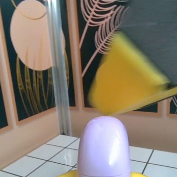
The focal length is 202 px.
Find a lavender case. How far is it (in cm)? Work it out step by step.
Location: (103, 154)
Edges: (77, 173), (130, 173)
Size in the image = 130 - 77 = 53 px
Actual size: about 1.9 cm
Distance = focal length * actual size / size in the image = 202 * 1.9 / 53 = 7.2 cm
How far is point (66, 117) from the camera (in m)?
0.901
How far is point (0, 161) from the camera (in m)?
0.641
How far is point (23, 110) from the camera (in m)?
0.719
